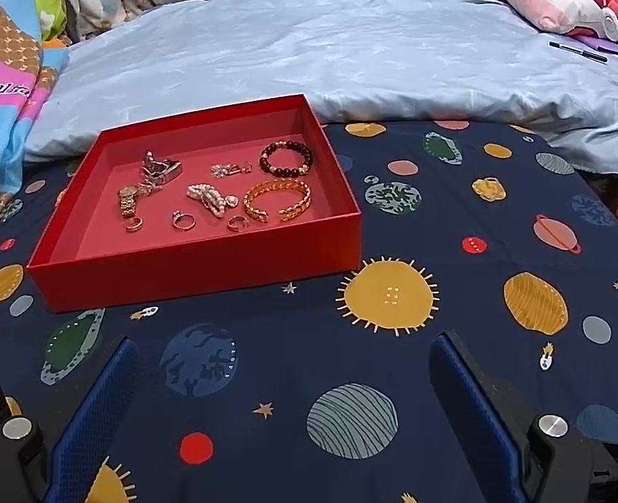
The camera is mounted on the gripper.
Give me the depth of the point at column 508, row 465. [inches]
2.6 in

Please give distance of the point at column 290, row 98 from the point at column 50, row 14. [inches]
31.5 in

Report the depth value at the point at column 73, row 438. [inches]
2.7 in

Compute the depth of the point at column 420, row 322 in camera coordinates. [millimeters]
267 mm

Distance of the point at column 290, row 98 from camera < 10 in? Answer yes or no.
No

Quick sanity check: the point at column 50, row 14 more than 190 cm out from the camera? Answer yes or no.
No

